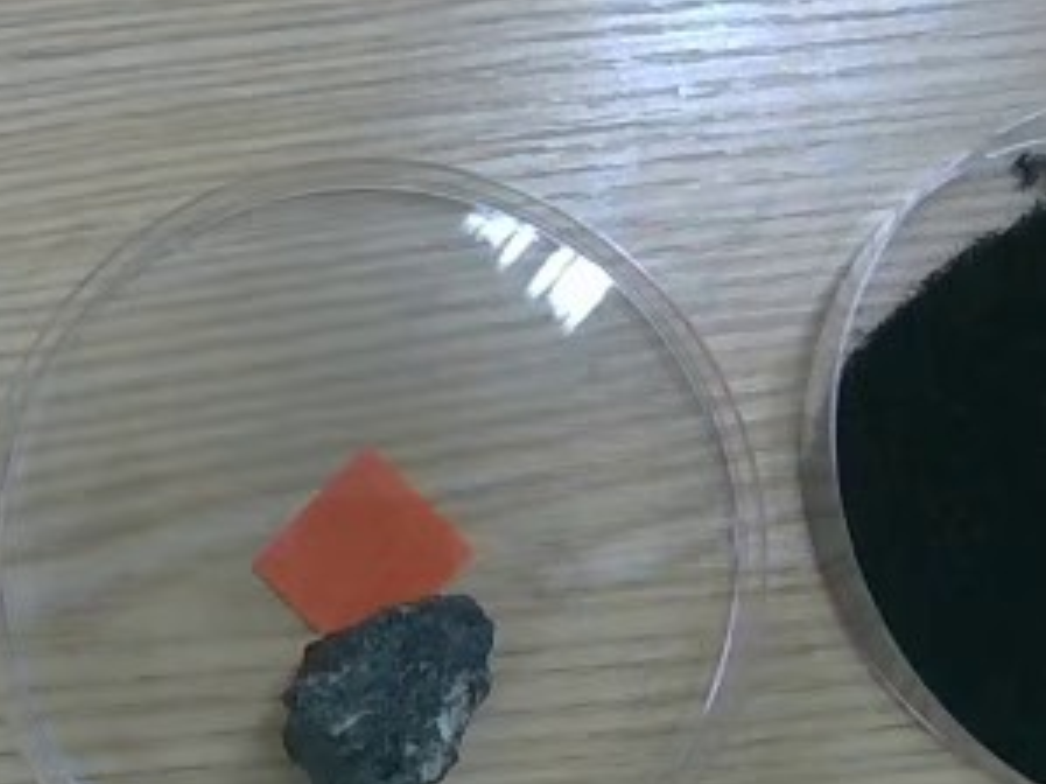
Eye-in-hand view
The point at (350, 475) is 0 mm above the table.
